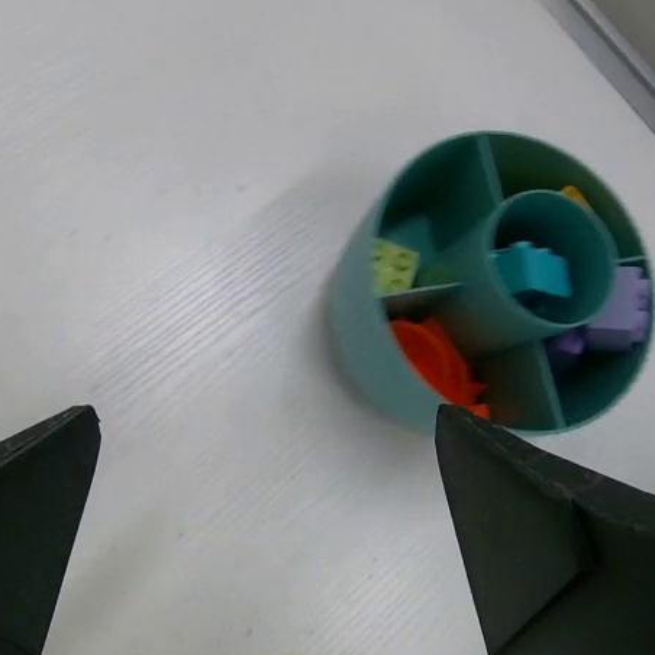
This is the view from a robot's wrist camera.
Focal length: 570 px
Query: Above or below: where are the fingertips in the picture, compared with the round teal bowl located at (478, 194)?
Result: In the picture, the fingertips are below the round teal bowl located at (478, 194).
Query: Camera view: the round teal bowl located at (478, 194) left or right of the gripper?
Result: Relative to my fingers, the round teal bowl is on my right.
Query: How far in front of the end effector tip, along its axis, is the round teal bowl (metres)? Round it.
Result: In the pointing direction, the distance still to close between the jaws and the round teal bowl is 0.16 meters.
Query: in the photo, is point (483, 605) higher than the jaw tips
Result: No.
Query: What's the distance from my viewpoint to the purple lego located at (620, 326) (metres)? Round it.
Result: The purple lego located at (620, 326) appears at a camera distance of 0.26 meters.
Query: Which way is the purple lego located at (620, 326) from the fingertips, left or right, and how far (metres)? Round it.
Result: In the left-right direction, the purple lego located at (620, 326) is displaced from the claw by 0.16 meters right.
